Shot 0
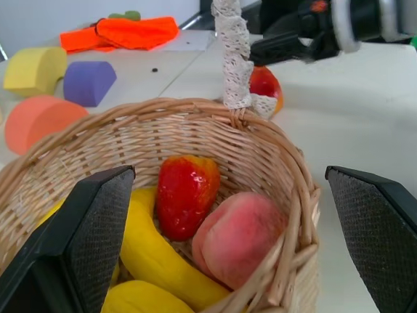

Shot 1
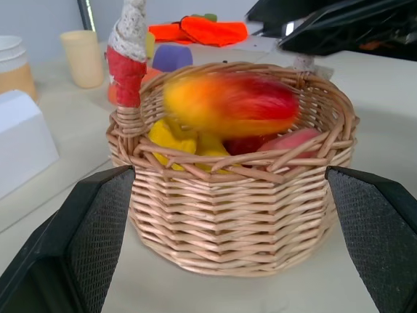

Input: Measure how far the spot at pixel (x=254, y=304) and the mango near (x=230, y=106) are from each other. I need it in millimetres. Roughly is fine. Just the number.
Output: 150
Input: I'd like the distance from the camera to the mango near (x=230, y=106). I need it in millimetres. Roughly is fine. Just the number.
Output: 238
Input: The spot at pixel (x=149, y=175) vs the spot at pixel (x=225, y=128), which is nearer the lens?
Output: spot at pixel (x=149, y=175)
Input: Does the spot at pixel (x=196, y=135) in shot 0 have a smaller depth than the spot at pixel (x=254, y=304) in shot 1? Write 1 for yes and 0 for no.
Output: 0
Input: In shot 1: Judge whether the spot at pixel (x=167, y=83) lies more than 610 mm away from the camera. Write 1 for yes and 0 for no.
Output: 0
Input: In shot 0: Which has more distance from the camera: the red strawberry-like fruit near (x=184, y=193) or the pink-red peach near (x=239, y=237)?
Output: red strawberry-like fruit
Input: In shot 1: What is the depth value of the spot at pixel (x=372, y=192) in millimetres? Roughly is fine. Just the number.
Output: 75
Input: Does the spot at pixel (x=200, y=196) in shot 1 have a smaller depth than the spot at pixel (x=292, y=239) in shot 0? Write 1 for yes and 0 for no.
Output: 0
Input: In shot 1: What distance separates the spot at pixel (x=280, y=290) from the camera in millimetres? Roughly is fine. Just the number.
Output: 207
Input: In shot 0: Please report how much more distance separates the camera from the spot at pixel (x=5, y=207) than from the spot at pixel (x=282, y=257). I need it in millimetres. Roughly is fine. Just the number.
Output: 71
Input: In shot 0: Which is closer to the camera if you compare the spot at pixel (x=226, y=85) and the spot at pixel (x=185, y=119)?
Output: spot at pixel (x=226, y=85)
